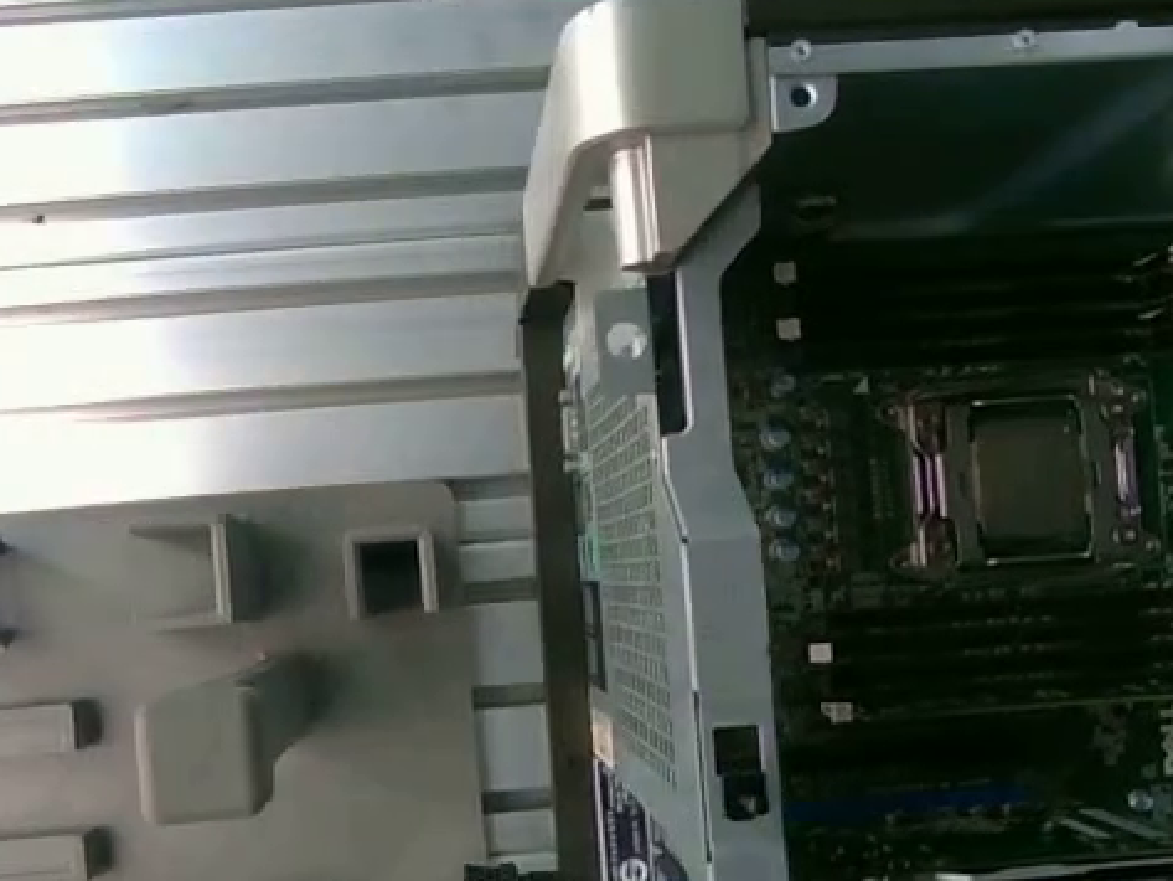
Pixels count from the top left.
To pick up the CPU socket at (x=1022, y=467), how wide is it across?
~3.3in
